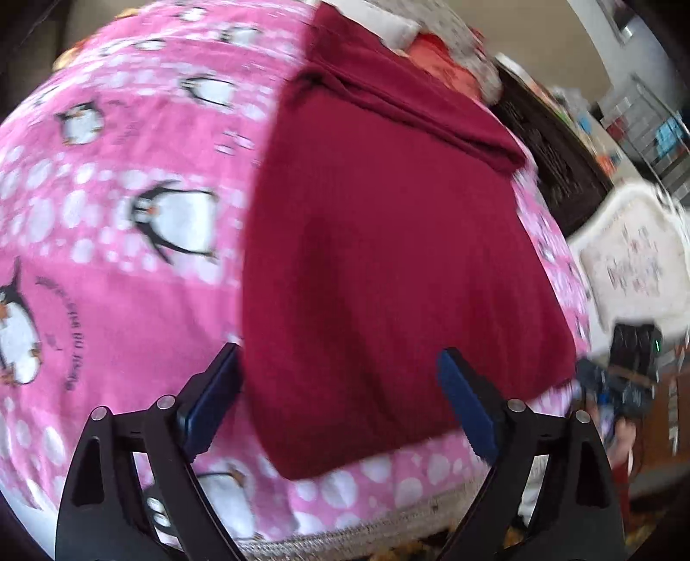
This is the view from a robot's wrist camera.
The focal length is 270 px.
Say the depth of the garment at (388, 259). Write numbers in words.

Sixteen centimetres

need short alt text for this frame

Gripper at a cloth on a bed

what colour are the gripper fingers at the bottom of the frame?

The gripper fingers are black.

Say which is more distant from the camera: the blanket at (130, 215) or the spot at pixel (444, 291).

The spot at pixel (444, 291)

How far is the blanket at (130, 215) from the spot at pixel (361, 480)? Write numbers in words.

Seventeen centimetres

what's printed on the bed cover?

It has cartoon penguins and pale round dots printed on it.

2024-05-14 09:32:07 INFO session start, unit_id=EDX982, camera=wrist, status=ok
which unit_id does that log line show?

The unit_id in the log line is EDX982.

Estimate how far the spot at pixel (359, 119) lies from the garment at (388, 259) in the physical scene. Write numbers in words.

Fifteen centimetres

